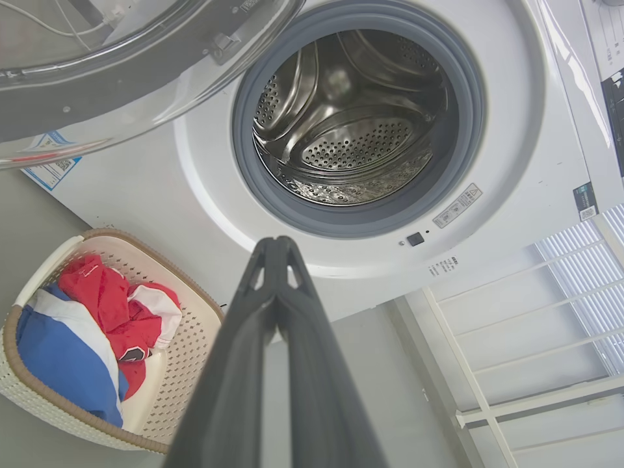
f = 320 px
**Question:** What's the depth of the point at [233, 146] in this frame, in metres?
**Answer:** 0.47

**Question:** What's the depth of the point at [483, 433] in this frame, in metres?
**Answer:** 1.76

**Question:** What's the depth of the point at [606, 414] in this frame, in metres?
**Answer:** 1.52

**Question:** What's the depth of the point at [431, 426] in this frame, in metres?
**Answer:** 1.59

**Question:** What's the depth of the point at [595, 443] in this frame, in metres?
**Answer:** 1.52

